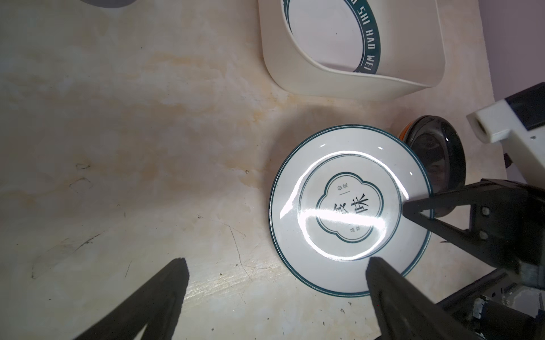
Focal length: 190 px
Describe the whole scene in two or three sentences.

A round white dish with a green rim lies on a worn, pale beige surface, with a white rounded container above it. A black gripper reaches in from the right, next to a dark round object, and two more dark fingertips show at the bottom edge.

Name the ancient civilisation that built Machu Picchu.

Machu Picchu was built by the Inca civilisation.

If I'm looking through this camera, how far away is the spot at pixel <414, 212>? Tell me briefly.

Looking through the camera, the spot at pixel <414, 212> is about 8.4 inches away.

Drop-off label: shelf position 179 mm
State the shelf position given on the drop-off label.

179 mm

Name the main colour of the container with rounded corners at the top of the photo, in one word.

White

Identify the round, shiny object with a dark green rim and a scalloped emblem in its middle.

It is a white plate with Chinese-style characters in its centre.

